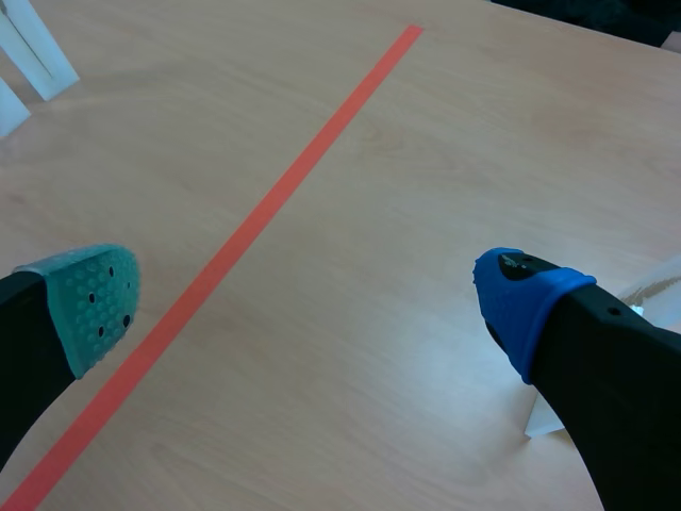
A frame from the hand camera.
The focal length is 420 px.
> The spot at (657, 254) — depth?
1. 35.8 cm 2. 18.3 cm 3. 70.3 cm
1. 35.8 cm
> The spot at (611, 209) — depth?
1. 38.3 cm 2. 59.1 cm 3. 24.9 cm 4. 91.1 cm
1. 38.3 cm
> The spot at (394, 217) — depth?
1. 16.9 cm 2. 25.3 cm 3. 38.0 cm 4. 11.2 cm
3. 38.0 cm
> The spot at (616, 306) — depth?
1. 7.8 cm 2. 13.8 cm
1. 7.8 cm
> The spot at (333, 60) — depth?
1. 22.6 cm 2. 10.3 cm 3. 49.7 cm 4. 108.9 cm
3. 49.7 cm
